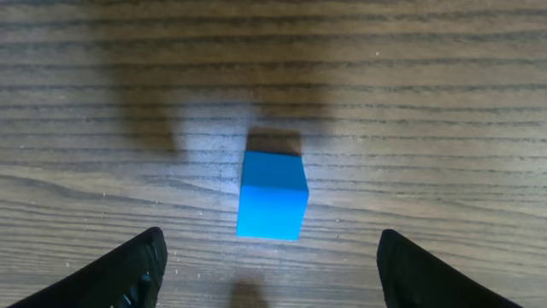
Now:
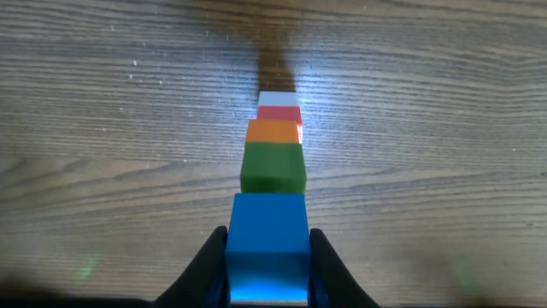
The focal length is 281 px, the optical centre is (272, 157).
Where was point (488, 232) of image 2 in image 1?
out of view
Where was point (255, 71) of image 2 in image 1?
[228, 298]
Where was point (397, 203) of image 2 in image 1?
out of view
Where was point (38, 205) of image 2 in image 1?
out of view
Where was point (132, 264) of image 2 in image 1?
out of view
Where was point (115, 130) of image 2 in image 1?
out of view
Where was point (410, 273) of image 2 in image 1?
out of view
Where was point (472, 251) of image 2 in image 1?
out of view
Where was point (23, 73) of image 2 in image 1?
out of view
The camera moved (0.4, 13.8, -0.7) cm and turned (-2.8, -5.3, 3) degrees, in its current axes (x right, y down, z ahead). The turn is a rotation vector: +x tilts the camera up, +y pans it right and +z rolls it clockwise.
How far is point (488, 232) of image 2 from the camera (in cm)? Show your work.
Match in image 1: out of view, so can't triangulate
Depth by eye ≈ 26.5 cm
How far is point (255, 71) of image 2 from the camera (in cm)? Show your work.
Match in image 1: (228, 298)
Lens distortion: small
Without the rotation = (228, 298) rotated by (2.8, 5.3, -3) degrees = (262, 281)
Shift in y = 281 − 71 = 210 px
Pixels from centre = 281 − 157 = 124 px
Depth = (focal length × move down − pixels from centre × move ahead) ÷ shift = (281 × 13.8 − 124 × (-0.7)) ÷ 210 = (3877.8 − (-86.8)) ÷ 210 = 3964.6 ÷ 210 = 18.9 cm
